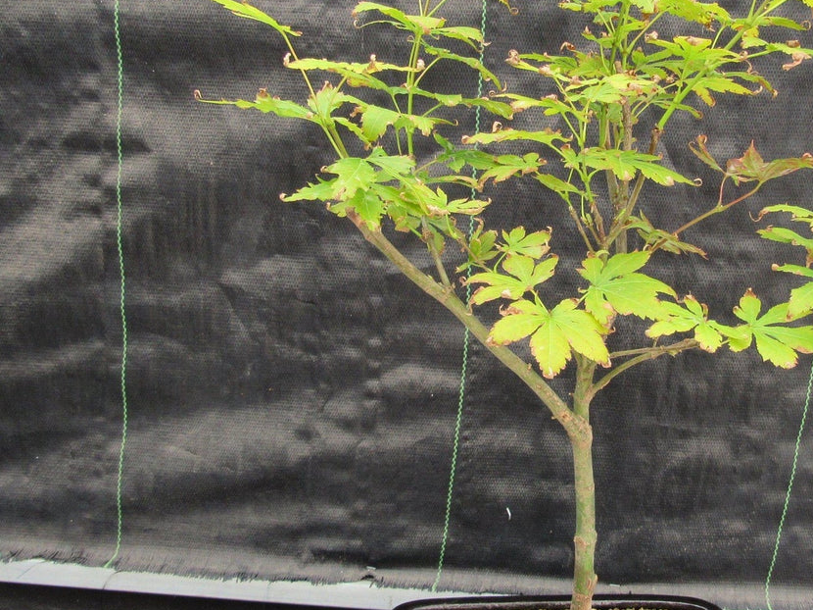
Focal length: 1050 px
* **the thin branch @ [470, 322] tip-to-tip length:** 0.141m
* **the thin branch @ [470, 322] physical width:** 0.007m
